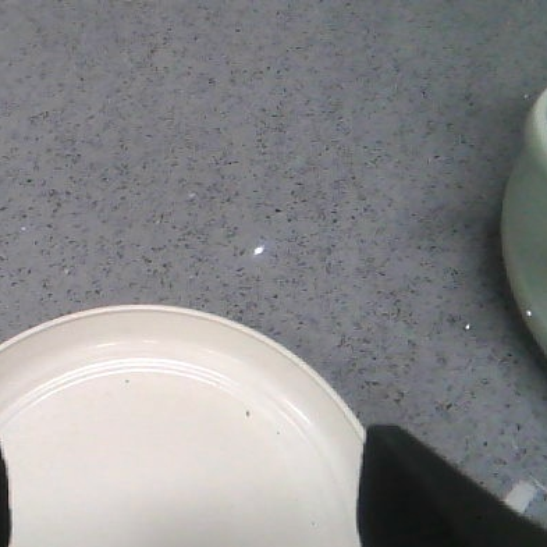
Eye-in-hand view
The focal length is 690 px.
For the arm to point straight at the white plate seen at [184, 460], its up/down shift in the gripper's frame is 10 centimeters down.
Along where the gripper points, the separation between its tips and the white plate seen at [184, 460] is 15 centimeters.
